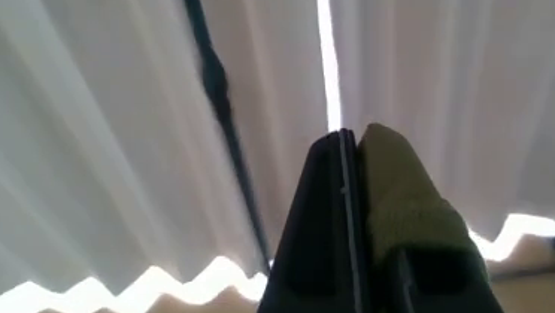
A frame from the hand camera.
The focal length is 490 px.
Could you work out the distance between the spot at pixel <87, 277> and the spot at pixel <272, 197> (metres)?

roughly 0.552 m

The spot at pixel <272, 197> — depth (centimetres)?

Approximately 114.0 cm.

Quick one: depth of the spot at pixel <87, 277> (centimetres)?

It's roughly 130.7 cm from the lens.

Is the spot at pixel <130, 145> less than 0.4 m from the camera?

No.

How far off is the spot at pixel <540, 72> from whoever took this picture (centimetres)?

82.2 cm.

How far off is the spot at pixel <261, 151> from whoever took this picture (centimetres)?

Roughly 102.4 cm.

